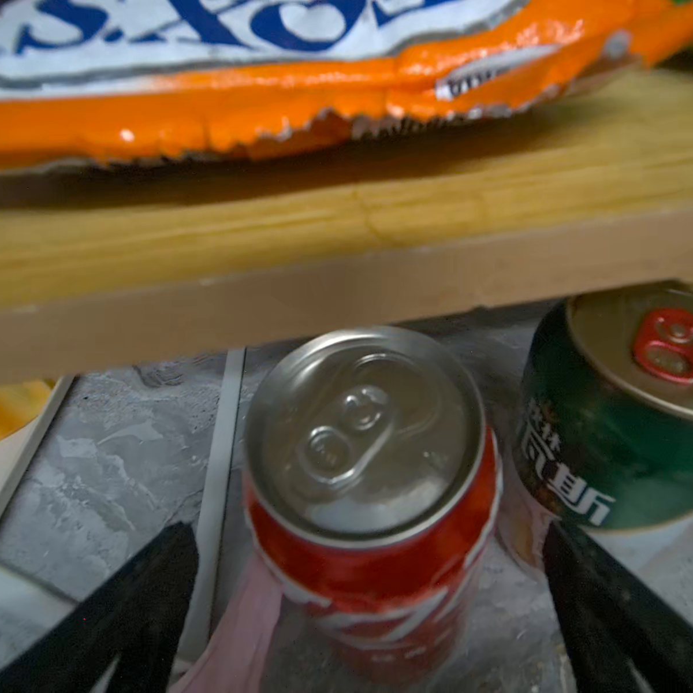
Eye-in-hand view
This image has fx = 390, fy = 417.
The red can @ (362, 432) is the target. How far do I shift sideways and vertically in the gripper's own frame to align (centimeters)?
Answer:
left 0.1cm, up 3.0cm
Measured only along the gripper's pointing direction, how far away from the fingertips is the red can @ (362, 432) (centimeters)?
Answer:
approximately 0.5cm
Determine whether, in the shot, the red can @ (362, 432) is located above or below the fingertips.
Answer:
above
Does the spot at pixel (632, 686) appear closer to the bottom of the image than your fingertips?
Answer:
yes
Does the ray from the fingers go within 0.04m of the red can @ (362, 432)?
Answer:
yes
